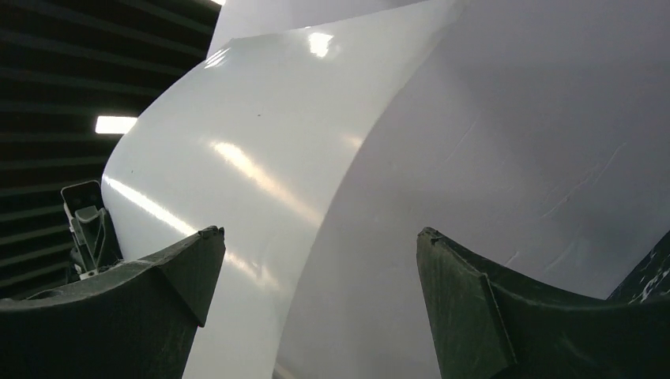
The distance from the camera to the point at [517, 337] is 2.7 inches.
Along the camera's viewing axis, the point at [592, 44] is 20.4 inches out.
In the comparison between the point at [71, 31] and the point at [451, 155], the closer to the camera is the point at [451, 155].
Along the camera's viewing axis, the point at [614, 232] is 21.3 inches out.
The z-distance from the camera to the point at [370, 309] is 29.2 inches.
